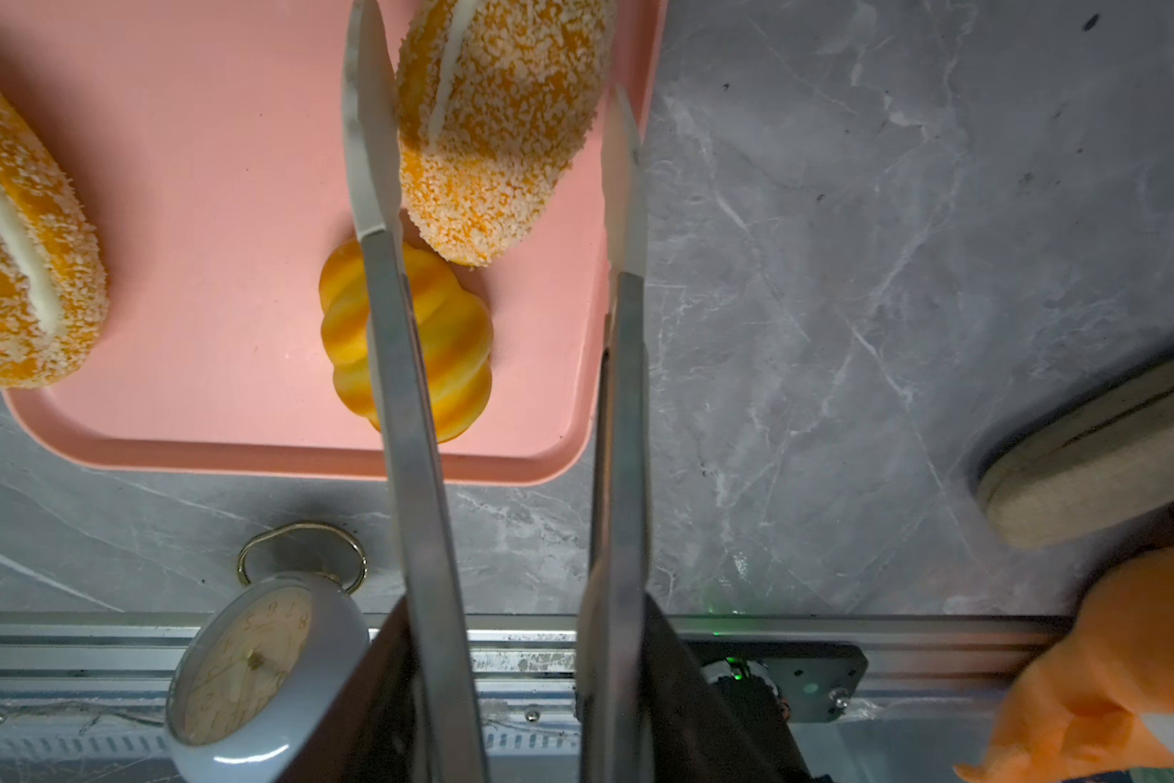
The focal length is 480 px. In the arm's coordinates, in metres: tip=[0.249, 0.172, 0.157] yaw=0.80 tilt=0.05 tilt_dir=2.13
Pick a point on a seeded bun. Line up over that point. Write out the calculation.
Seeded bun: at (495, 150)
Spot straight below the gripper: (512, 326)
Error right in the image: about -0.005 m
Error up in the image: about 0.075 m
Image right, in the arm's axes = (cos(yaw), sin(yaw)) = (cos(0.80), sin(0.80)) = (0.697, 0.717)
Image up, in the arm's axes = (-sin(yaw), cos(yaw)) = (-0.717, 0.697)
Move = error right * image right + error up * image up = -0.005 * (0.697, 0.717) + 0.075 * (-0.717, 0.697) = (-0.057, 0.049) m
Target = tip + move = (0.249, 0.172) + (-0.057, 0.049) = (0.192, 0.221) m
Length of the move = sqrt((-0.057)^2 + 0.049^2) = 0.075 m
Lined up before moving (within 0.02 m)? 0.075 >= 0.02, so no
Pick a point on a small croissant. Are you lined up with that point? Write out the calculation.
Small croissant: at (457, 343)
Spot straight below the gripper: (512, 326)
Error right in the image: about -0.021 m
Error up in the image: about 0.009 m (measured parallel to the ground, though from here the point appears below the landing spot)
Image right, in the arm's axes = (cos(yaw), sin(yaw)) = (cos(0.80), sin(0.80)) = (0.697, 0.717)
Image up, in the arm's axes = (-sin(yaw), cos(yaw)) = (-0.717, 0.697)
Move = error right * image right + error up * image up = -0.021 * (0.697, 0.717) + 0.009 * (-0.717, 0.697) = (-0.021, -0.009) m
Target = tip + move = (0.249, 0.172) + (-0.021, -0.009) = (0.228, 0.163) m
Length of the move = sqrt((-0.021)^2 + (-0.009)^2) = 0.023 m
Lined up (within 0.02 m)? 0.023 >= 0.02, so no
